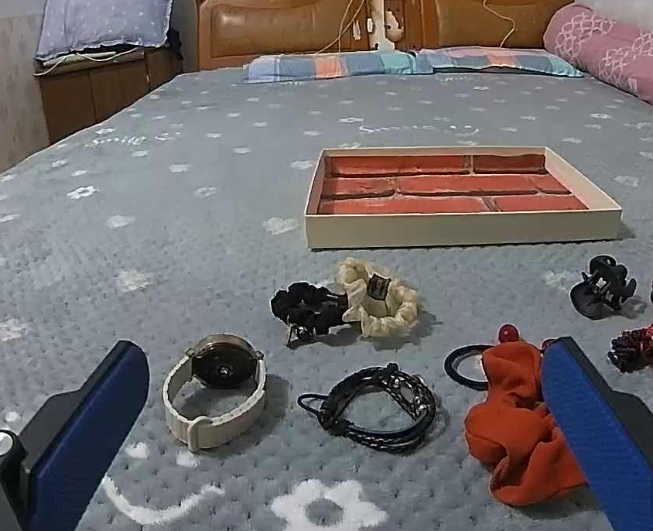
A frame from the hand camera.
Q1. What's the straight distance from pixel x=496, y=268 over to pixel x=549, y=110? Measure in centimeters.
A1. 80.2 cm

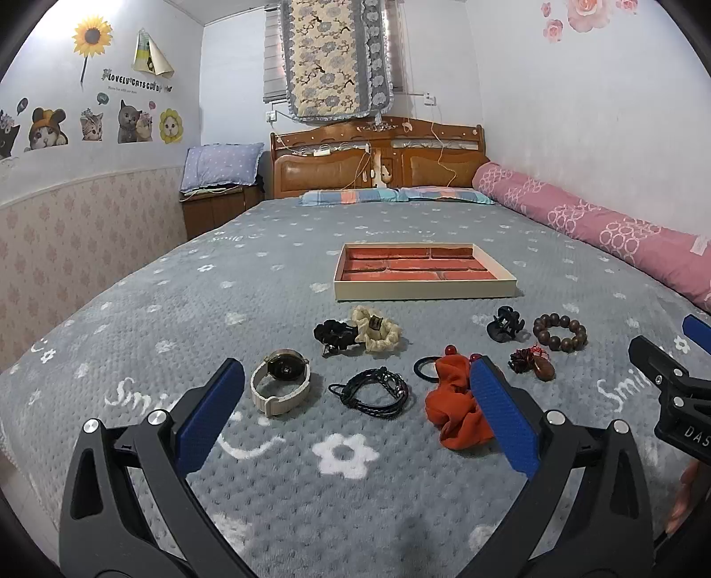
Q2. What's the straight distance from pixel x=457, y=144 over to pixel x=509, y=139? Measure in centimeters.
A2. 51.4 cm

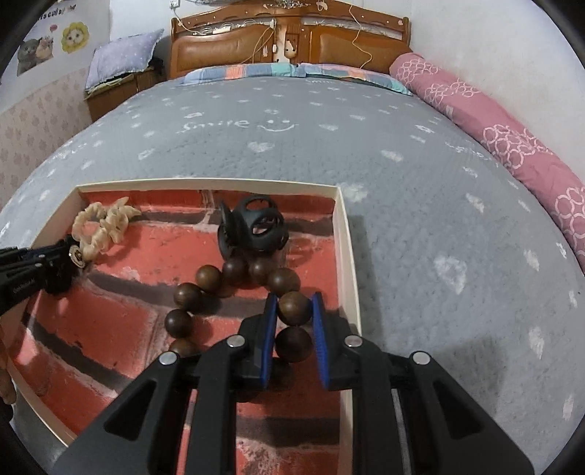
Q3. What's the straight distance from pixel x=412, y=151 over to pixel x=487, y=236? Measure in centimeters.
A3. 21.5 cm

